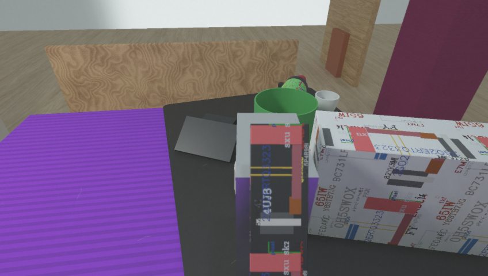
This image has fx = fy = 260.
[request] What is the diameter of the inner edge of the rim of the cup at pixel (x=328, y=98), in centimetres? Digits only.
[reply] 5
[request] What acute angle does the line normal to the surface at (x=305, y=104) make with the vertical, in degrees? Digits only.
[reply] 90
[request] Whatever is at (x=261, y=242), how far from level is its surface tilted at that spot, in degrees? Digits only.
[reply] 57
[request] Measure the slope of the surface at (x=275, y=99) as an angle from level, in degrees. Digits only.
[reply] 90
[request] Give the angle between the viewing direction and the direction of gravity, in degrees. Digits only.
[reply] 56
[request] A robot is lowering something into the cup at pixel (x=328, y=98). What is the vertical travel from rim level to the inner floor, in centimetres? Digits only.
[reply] 4
